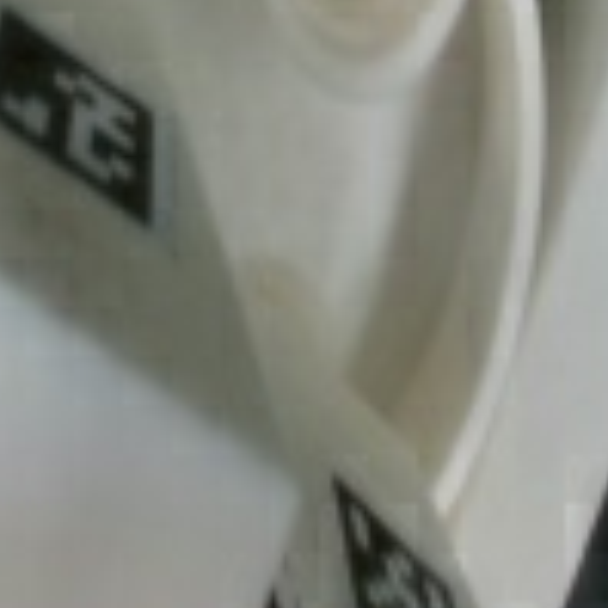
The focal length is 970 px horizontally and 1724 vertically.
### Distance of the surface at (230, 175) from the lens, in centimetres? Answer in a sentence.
In this image, the depth of the surface at (230, 175) is roughly 17 cm.

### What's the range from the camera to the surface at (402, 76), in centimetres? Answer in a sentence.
The surface at (402, 76) sits 15 cm from the camera.

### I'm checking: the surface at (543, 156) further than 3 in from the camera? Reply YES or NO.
YES

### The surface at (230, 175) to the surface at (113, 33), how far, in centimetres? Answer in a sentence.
Measured point to point, the surface at (230, 175) and the surface at (113, 33) are 4 cm apart.

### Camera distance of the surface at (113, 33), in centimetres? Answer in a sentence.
The depth of the surface at (113, 33) is 13 cm.

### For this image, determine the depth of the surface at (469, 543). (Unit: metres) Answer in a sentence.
The surface at (469, 543) appears at a camera distance of 0.17 m.

